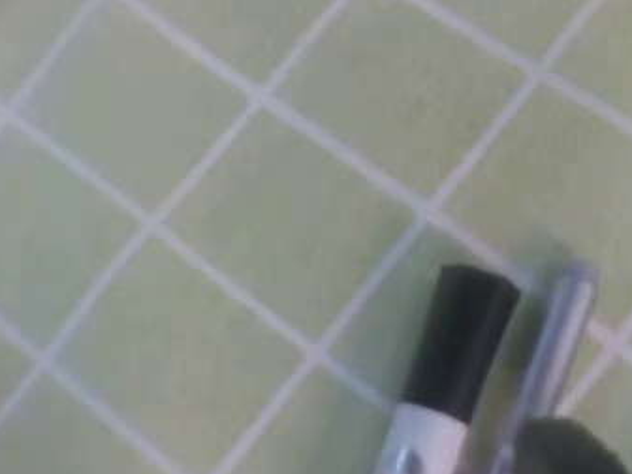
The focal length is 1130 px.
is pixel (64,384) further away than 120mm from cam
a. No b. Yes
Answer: b
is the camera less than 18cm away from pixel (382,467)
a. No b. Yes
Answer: a
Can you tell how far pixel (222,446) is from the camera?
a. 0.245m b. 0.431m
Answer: a
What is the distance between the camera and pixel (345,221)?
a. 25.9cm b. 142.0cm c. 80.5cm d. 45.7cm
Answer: a
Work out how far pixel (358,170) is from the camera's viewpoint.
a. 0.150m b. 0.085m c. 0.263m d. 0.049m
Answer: c
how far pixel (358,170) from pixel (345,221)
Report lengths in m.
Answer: 0.013m
